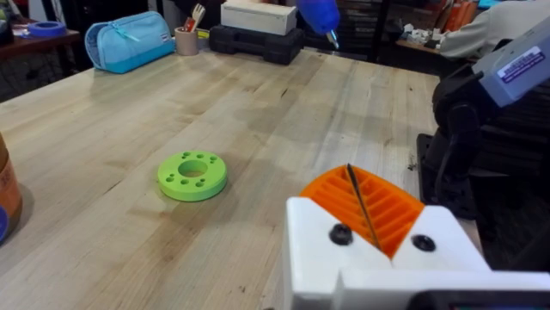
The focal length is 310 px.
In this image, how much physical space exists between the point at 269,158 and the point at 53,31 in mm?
1198

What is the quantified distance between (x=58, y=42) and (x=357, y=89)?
115.3 cm

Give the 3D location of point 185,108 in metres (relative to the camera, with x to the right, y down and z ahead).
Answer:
(-0.164, -0.094, 0.589)

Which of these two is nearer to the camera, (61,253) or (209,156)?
(61,253)

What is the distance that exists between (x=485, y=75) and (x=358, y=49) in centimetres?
135.7

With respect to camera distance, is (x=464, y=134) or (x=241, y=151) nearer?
(x=464, y=134)

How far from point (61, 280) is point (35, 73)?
8.524 ft

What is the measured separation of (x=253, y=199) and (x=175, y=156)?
0.125m

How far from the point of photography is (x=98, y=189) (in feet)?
1.291

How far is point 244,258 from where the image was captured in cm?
32.9

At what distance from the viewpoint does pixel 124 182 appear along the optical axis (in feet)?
1.338

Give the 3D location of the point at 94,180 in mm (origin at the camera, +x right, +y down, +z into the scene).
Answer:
(-231, 29, 406)

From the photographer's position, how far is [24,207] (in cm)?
35.8

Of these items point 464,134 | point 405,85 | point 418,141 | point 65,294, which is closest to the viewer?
point 65,294

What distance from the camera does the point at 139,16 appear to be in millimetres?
733

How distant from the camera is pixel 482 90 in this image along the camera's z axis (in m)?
0.380

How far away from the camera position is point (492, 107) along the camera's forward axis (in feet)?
1.263

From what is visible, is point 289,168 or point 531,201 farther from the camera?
point 531,201

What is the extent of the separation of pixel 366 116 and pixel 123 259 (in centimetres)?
49.8

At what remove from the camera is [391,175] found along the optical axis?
474 millimetres

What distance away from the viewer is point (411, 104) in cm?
70.3

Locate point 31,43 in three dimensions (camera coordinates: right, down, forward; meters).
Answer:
(-0.859, -0.408, 1.114)

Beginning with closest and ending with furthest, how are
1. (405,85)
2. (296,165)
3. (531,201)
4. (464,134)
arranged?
(464,134) → (296,165) → (405,85) → (531,201)
